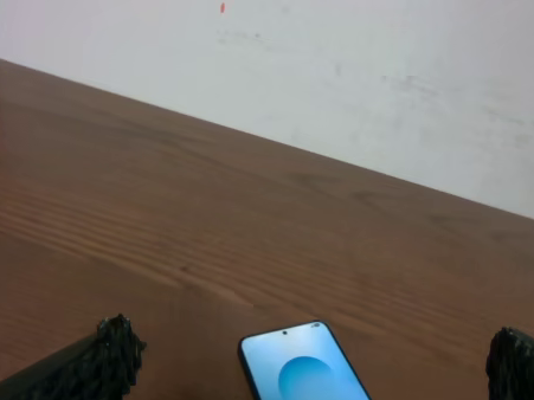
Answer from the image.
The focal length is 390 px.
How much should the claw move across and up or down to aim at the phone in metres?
0.003 metres left and 0.149 metres down
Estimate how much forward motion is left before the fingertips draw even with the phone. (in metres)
0.108 metres
